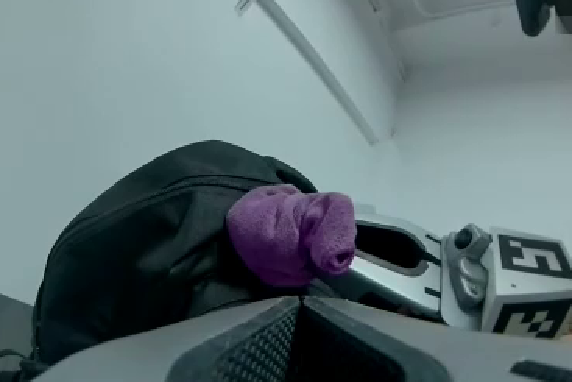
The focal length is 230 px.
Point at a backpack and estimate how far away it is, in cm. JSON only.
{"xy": [141, 245], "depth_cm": 14.2}
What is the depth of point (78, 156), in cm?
49.7
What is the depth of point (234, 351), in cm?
6.4
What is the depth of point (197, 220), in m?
0.15
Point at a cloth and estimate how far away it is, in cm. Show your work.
Position in the image: (289, 233)
Edges: (229, 236), (356, 236)
Apparent size = 356 − 229 = 127 px
True size ≈ 8.1 cm
Distance from the camera = focal length × true size ÷ apparent size = 230 × 8.1 ÷ 127 = 14.7 cm
